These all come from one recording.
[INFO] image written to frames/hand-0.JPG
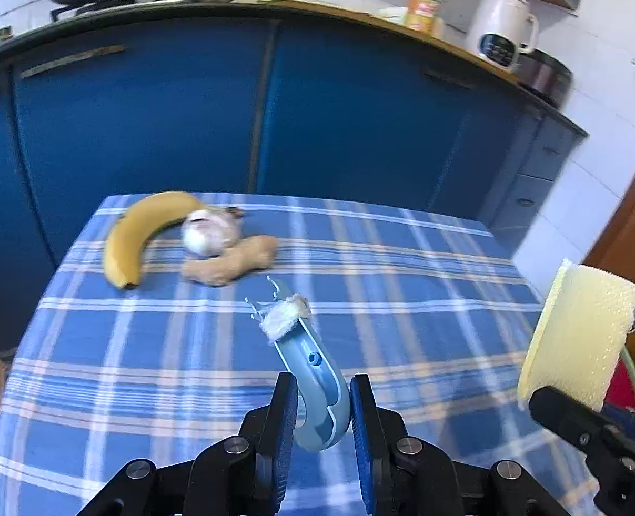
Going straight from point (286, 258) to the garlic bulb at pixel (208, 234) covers 78mm.
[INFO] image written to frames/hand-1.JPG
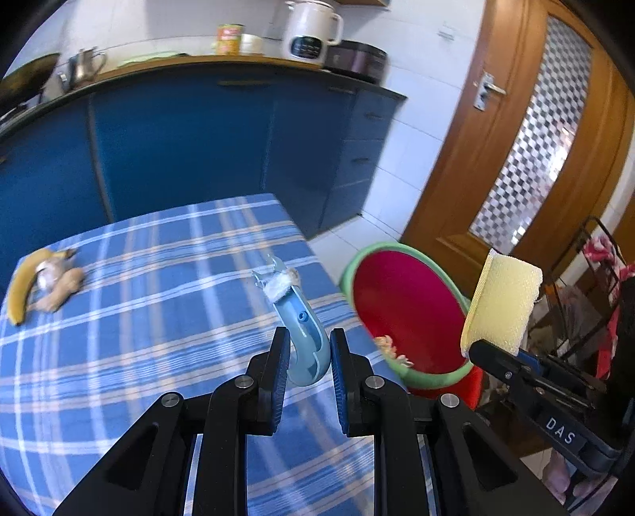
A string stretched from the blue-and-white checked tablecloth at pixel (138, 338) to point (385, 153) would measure 1328mm.
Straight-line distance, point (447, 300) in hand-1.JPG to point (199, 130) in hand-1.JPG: 647mm.
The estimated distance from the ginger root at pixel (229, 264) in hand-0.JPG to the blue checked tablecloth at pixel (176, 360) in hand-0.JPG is 96mm.
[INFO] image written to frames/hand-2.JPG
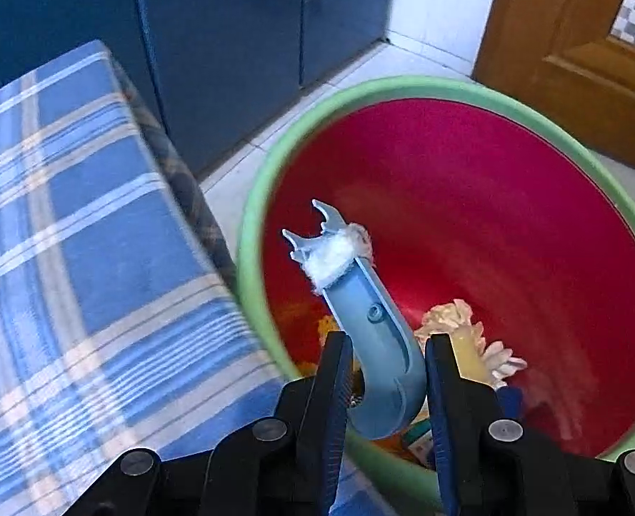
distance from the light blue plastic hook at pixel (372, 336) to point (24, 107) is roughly 275mm
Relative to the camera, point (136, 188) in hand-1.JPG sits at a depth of 428mm.
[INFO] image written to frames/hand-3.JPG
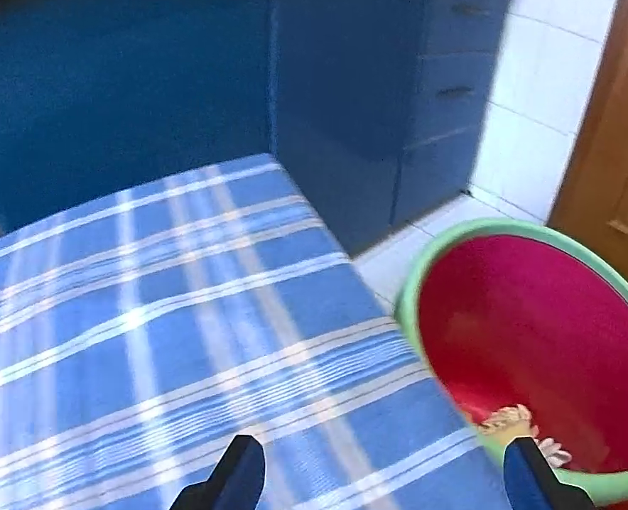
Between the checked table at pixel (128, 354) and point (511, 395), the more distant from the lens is point (511, 395).
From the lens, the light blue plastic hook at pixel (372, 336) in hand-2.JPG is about 132mm away.
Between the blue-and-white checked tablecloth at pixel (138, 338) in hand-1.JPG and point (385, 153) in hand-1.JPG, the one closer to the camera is the blue-and-white checked tablecloth at pixel (138, 338) in hand-1.JPG.
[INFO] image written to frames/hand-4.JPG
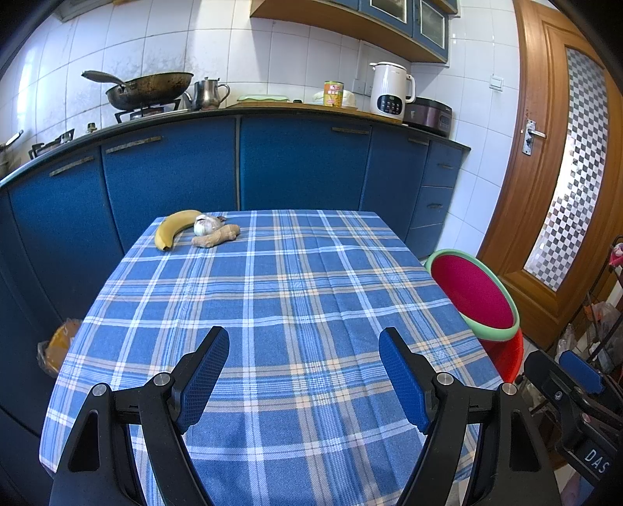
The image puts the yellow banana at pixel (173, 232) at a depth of 416mm.
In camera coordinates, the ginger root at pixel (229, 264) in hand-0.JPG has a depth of 273mm.
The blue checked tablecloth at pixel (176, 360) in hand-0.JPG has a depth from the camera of 209mm.
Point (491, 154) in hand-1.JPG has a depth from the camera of 734mm.
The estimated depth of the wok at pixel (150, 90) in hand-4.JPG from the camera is 460mm.
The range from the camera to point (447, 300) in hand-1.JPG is 405mm.
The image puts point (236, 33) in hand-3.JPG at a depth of 600mm.
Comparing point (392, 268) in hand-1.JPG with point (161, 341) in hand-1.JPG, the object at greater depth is point (392, 268) in hand-1.JPG.
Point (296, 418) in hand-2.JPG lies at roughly 90mm from the camera.
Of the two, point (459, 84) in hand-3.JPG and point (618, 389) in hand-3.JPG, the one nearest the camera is point (618, 389) in hand-3.JPG.
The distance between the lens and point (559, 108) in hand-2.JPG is 930mm.
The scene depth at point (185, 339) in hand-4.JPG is 241mm.
